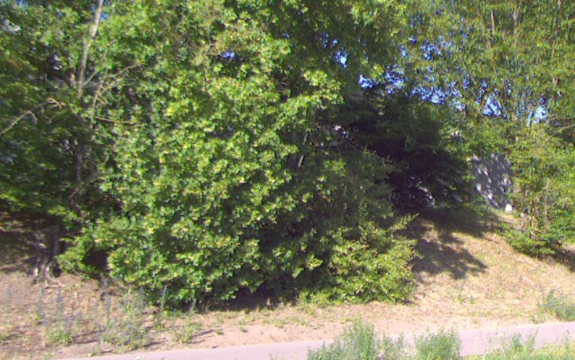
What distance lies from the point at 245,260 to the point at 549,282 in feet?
28.0

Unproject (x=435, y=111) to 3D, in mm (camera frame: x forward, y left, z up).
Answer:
(18128, -3767, 1674)

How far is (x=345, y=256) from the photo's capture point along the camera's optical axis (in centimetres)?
1228

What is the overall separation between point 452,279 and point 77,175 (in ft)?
24.6

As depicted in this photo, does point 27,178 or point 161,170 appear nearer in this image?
point 161,170

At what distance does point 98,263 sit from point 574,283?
1093cm

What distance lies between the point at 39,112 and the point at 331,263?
500 centimetres

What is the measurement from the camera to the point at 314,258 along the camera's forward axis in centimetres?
1364

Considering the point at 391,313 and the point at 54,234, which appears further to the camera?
the point at 391,313

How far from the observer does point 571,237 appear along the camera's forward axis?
16.5 metres

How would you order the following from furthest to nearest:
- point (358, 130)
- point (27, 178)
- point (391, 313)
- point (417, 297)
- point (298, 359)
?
1. point (358, 130)
2. point (417, 297)
3. point (391, 313)
4. point (27, 178)
5. point (298, 359)

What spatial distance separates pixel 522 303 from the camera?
13989 millimetres

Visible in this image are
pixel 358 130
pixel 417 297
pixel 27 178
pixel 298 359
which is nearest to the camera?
pixel 298 359

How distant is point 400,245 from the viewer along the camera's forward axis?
44.6 feet

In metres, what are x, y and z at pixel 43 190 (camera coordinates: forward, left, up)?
(11.18, 3.48, -0.18)

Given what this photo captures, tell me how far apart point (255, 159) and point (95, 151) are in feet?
8.19

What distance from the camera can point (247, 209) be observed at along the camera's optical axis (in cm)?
1074

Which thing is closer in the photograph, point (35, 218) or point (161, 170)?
point (161, 170)

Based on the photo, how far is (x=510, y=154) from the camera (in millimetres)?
23711

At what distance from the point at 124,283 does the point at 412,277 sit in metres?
5.66

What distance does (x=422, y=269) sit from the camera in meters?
14.8

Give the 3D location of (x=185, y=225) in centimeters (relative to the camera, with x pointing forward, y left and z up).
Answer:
(1011, 135, -60)

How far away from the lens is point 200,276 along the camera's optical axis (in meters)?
10.6
